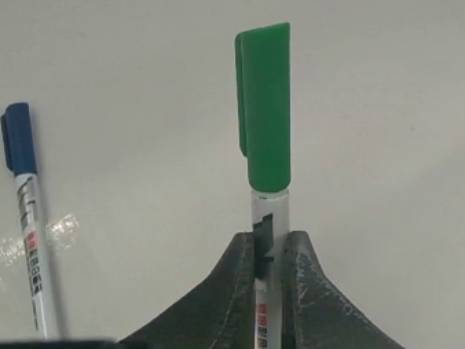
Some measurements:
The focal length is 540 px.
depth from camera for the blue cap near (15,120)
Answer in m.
Roughly 0.279 m
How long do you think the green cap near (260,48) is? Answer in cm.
Roughly 3.9 cm
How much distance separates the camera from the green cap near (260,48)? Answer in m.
Roughly 0.118 m
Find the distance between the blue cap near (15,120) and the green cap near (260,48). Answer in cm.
Roughly 21.4 cm
